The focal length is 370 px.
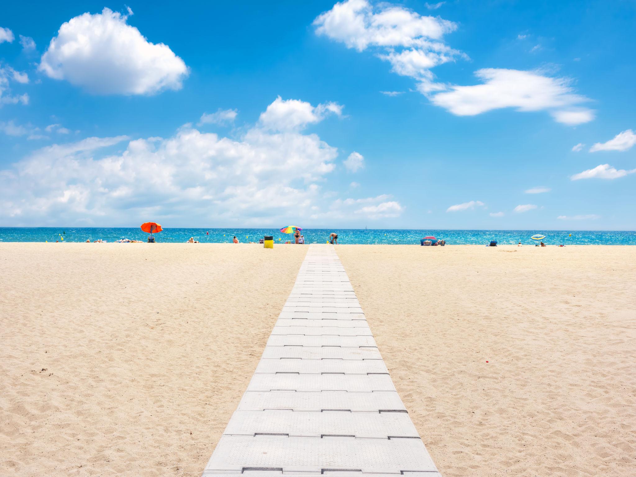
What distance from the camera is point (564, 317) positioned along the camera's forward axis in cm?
942

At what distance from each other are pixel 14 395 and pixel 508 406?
722 cm

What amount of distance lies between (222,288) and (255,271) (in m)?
3.92

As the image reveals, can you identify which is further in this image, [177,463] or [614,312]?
[614,312]

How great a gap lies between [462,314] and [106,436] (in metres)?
8.30

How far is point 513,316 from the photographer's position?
9562 mm

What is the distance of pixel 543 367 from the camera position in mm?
6523

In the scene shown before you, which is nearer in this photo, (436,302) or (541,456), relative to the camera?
(541,456)

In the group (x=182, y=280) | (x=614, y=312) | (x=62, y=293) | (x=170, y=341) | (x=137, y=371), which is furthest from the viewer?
(x=182, y=280)

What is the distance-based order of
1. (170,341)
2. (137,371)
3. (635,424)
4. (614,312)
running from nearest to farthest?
(635,424)
(137,371)
(170,341)
(614,312)

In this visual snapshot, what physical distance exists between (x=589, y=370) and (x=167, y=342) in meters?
8.02

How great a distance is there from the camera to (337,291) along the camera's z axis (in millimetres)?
12266

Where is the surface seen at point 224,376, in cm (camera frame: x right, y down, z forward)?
(-158, 233, 621)

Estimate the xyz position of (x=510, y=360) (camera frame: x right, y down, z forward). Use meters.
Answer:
(3.58, 2.28, 6.87)

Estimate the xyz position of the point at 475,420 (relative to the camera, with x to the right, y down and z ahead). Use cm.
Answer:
(210, 243, 492)

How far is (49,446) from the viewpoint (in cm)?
433

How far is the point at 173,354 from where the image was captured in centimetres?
716

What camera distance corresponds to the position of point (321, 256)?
23.5 meters

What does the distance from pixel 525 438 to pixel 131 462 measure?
182 inches

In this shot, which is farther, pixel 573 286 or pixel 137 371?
pixel 573 286

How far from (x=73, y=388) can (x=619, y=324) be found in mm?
11298

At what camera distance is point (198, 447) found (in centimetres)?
428

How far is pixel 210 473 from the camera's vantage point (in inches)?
134
